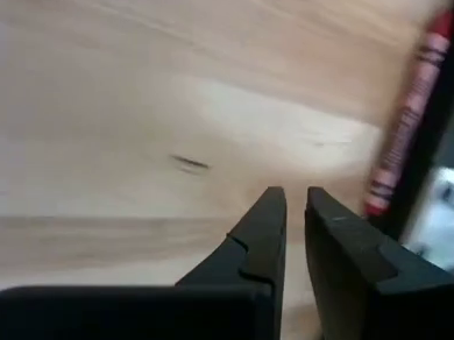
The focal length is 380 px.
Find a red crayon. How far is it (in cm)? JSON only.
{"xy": [432, 52], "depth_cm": 15.6}
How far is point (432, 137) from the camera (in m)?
0.161
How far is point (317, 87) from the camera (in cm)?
13.3
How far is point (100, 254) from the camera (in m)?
0.107
